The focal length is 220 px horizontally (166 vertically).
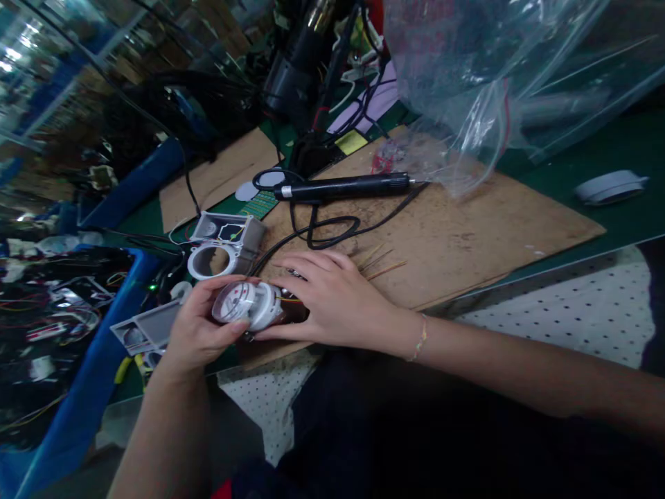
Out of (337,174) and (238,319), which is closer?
(238,319)

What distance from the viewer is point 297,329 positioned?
221 mm

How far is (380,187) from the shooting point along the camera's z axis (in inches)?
11.54

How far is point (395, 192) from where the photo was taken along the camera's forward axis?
0.307 meters

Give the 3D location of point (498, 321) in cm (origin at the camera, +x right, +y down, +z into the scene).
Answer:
(24.6, 14.2, 33.8)

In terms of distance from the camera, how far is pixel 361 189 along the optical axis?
30.1 centimetres

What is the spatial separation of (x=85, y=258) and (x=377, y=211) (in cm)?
64.3

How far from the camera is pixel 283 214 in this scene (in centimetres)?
37.5

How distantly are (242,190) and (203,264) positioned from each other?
0.239 meters

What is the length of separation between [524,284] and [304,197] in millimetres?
368

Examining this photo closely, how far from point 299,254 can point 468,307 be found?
31.4 centimetres

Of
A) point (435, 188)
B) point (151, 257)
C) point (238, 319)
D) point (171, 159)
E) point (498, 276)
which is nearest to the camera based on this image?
point (238, 319)

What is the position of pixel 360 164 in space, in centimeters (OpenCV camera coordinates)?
(4.2, -18.4, 36.0)

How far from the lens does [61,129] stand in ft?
12.454

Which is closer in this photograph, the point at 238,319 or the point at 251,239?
the point at 238,319

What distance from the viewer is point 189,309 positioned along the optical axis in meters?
0.224

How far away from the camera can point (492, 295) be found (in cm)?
35.5

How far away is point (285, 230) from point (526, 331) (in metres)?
0.406

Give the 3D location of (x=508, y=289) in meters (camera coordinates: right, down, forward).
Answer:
(0.262, 0.079, 0.343)

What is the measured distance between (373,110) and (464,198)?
0.300 meters

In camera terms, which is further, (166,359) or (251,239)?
(251,239)

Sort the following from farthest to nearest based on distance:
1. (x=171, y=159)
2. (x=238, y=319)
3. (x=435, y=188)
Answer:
1. (x=171, y=159)
2. (x=435, y=188)
3. (x=238, y=319)

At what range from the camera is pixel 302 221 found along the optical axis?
355 mm
